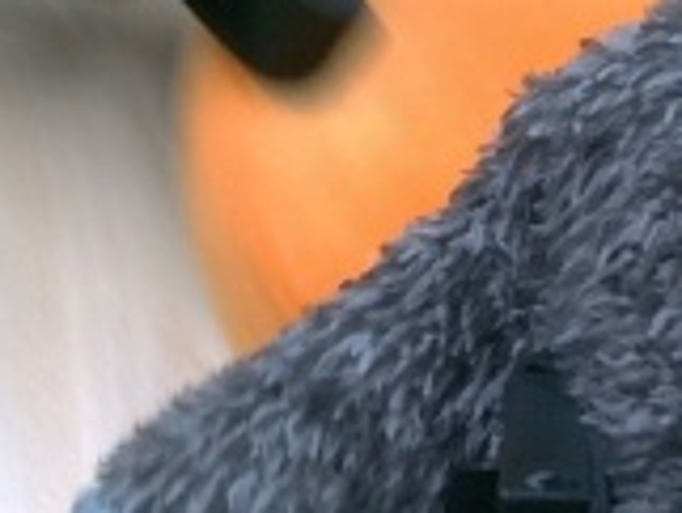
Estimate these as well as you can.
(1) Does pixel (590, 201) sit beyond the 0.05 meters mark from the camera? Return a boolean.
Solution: true
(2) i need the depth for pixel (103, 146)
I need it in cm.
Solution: Somewhere near 27 centimeters.
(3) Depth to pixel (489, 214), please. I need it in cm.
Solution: I'd say 10 centimeters.
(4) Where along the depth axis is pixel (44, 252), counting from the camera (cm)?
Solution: Depth: 24 centimeters.
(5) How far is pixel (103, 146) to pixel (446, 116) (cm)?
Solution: I'd say 15 centimeters.
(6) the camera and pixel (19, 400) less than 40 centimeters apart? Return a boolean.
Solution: true
